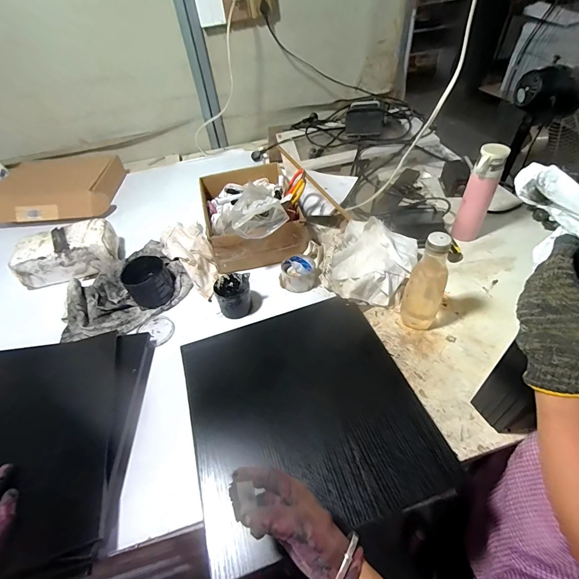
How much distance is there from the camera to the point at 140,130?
1506 millimetres

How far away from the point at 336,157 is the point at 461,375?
842mm

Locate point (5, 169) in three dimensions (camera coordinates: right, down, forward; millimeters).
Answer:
(-1245, -525, 1429)

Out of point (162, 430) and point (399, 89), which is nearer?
point (162, 430)

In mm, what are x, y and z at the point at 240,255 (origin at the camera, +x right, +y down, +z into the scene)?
(-129, -88, 846)

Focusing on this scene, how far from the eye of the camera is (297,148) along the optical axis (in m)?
1.23

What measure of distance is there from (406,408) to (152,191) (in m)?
1.21

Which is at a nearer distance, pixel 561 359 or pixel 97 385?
pixel 561 359

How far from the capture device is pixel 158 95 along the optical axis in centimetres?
143.6

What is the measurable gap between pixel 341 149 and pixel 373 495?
1078mm

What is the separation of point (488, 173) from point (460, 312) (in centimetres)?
34.5

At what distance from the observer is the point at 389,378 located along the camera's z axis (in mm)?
639

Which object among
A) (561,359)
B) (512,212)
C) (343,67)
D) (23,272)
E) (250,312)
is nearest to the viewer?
(561,359)

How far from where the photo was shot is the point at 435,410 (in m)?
0.59

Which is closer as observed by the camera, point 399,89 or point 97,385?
point 97,385

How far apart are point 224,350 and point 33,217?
972mm

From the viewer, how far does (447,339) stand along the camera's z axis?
697 millimetres

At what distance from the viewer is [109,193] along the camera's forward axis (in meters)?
1.24

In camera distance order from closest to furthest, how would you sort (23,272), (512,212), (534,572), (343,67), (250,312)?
1. (534,572)
2. (250,312)
3. (23,272)
4. (512,212)
5. (343,67)

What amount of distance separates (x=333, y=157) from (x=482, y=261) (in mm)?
612

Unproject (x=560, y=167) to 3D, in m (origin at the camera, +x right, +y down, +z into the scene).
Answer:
(0.461, -0.207, 0.554)

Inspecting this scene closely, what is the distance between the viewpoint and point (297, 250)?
2.897 feet

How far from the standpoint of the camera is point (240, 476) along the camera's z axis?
15.37 inches
